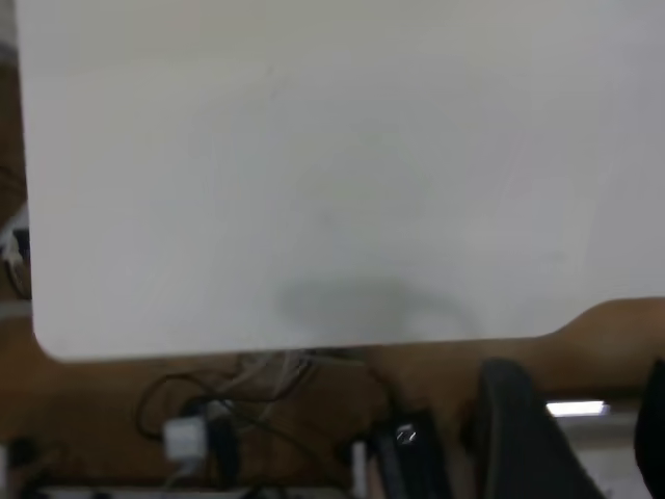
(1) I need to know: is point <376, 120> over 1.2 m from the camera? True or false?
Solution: False.
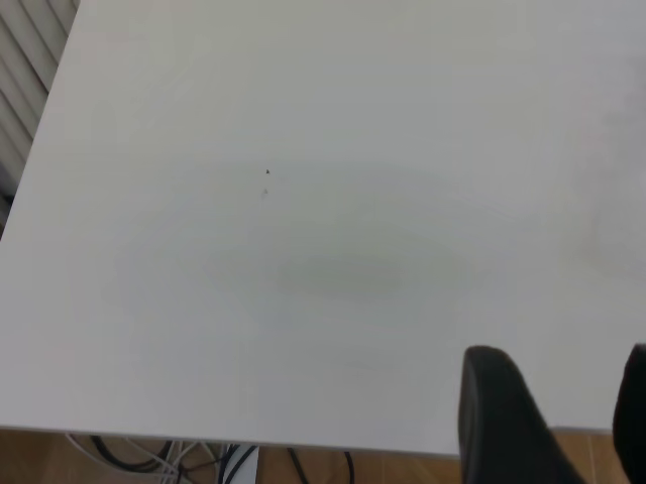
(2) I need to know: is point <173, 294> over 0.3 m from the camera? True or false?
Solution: True.
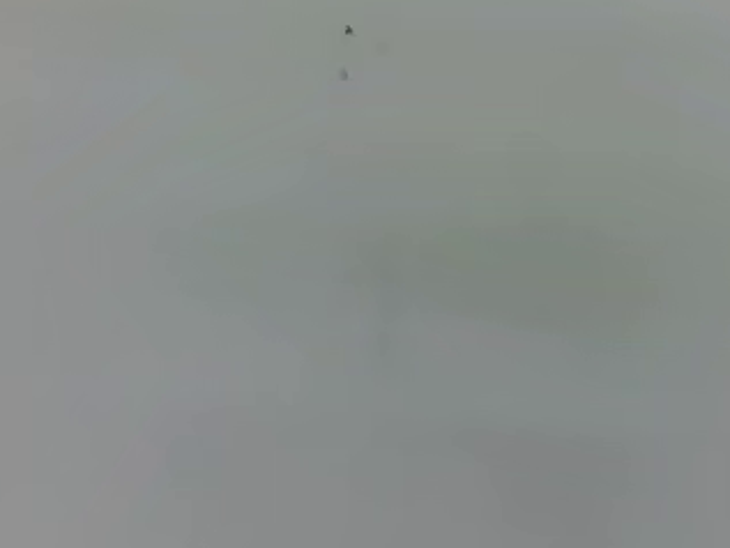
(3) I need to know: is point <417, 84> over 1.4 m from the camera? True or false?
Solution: False.
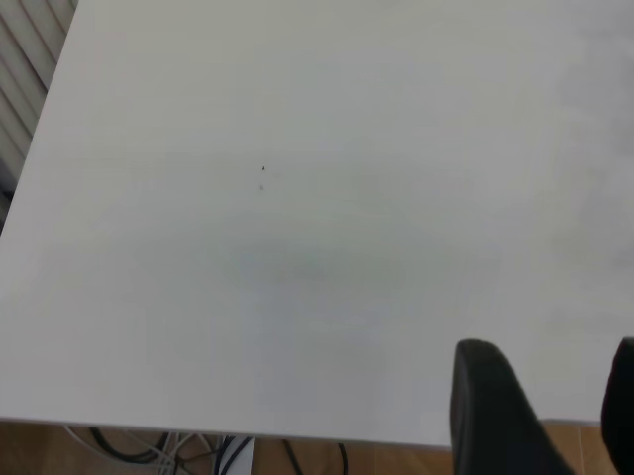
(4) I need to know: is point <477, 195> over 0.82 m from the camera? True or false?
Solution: False.
